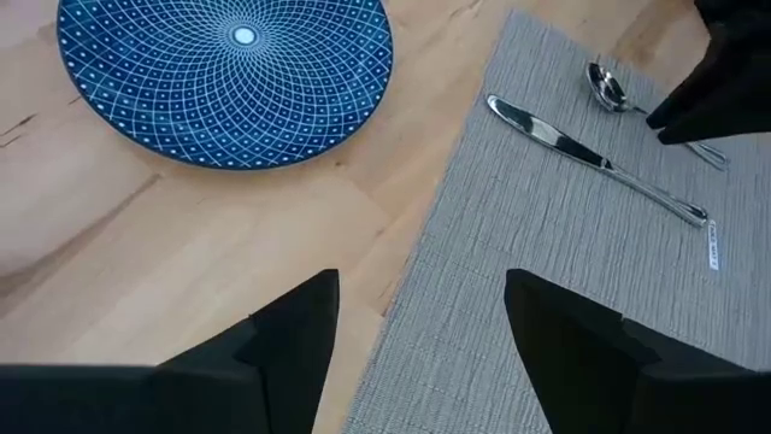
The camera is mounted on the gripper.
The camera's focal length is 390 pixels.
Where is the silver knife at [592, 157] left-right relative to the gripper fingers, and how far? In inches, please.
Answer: 6.7 right
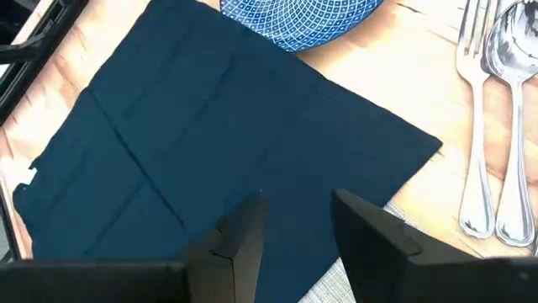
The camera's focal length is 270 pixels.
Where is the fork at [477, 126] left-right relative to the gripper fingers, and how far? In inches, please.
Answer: 6.0 right
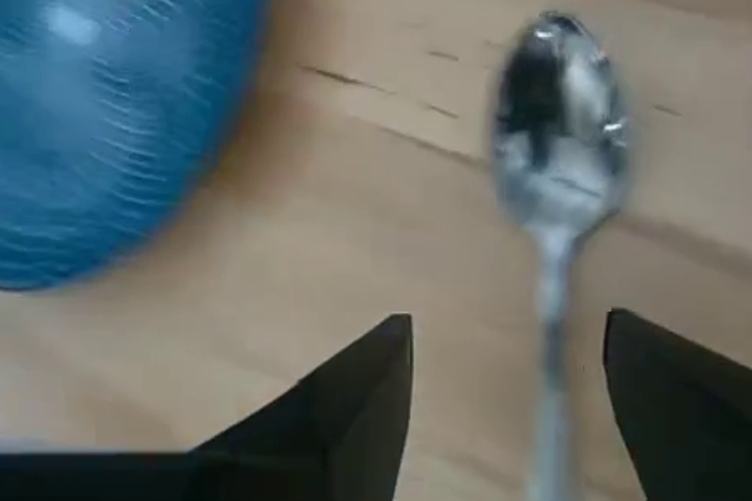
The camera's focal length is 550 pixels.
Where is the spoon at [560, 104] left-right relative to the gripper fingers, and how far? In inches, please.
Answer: 0.8 right
